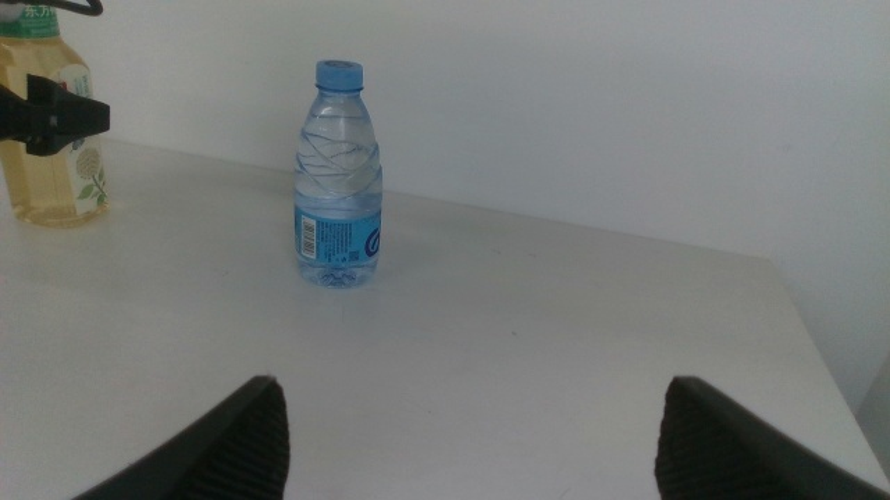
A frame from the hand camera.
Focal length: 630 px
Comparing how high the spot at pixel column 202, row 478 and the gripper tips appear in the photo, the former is lower.
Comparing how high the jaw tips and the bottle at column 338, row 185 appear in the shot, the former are lower.
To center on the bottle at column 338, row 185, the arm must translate left.
